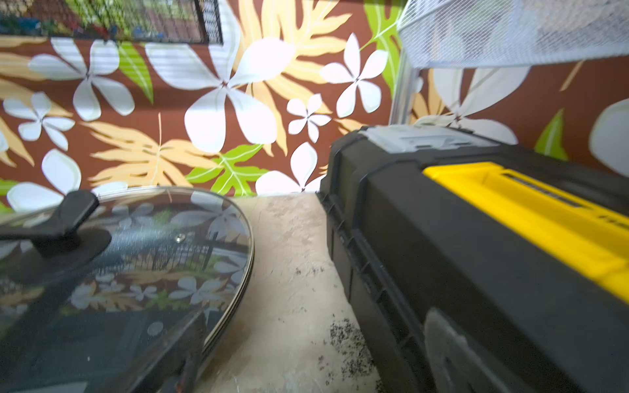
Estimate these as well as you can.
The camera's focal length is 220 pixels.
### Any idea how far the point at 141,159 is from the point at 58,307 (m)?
0.386 metres

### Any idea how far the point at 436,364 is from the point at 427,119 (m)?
0.463 metres

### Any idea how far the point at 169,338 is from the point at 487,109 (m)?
0.415 metres

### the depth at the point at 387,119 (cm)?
53.1 centimetres

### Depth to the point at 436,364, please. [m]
0.079 metres

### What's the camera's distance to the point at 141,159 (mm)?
472 millimetres

